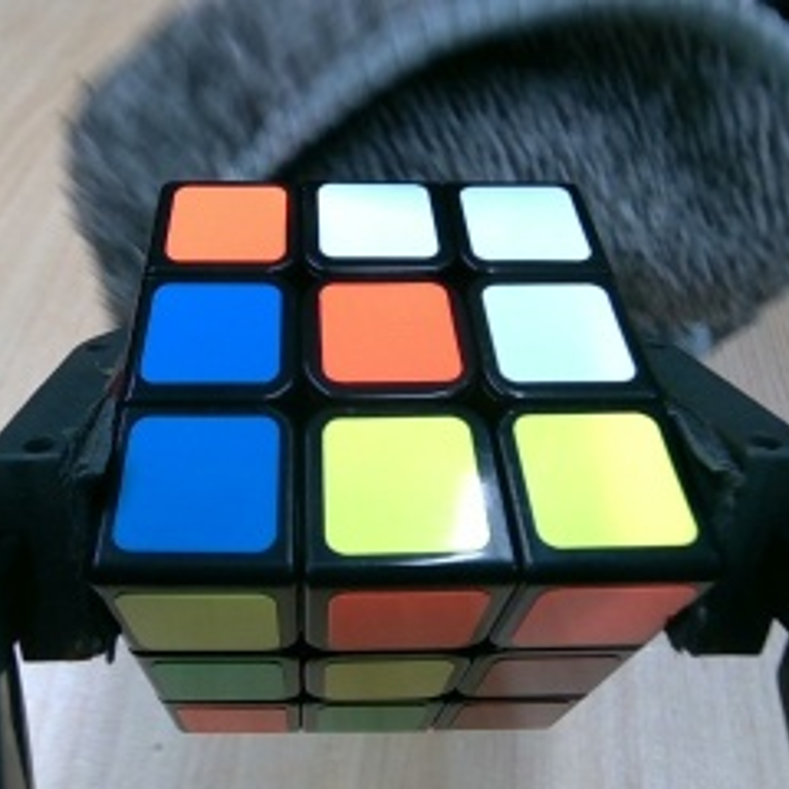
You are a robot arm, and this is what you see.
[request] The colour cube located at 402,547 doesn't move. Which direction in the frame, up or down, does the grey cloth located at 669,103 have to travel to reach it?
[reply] down
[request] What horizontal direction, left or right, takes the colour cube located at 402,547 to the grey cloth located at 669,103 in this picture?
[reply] right
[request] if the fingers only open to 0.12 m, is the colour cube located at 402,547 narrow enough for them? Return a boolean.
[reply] true
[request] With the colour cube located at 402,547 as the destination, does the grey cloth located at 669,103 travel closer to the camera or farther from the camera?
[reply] closer
